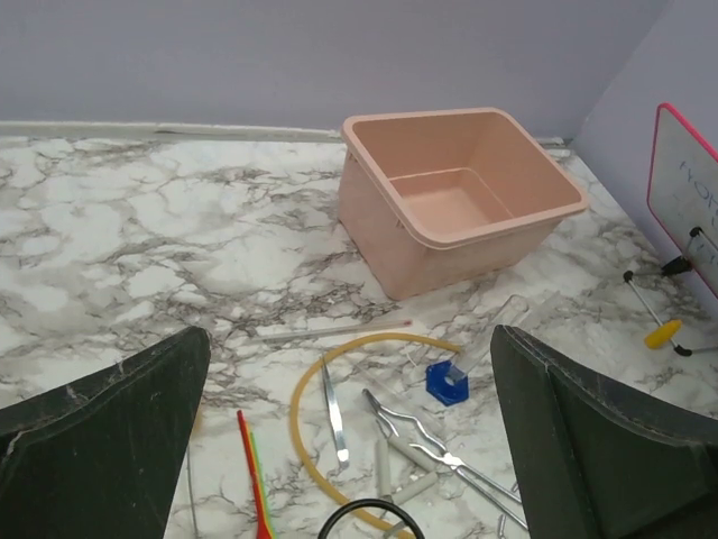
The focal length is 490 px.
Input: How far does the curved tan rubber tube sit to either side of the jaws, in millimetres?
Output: 10 millimeters to the right
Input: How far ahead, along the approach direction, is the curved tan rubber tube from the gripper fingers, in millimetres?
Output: 234 millimeters
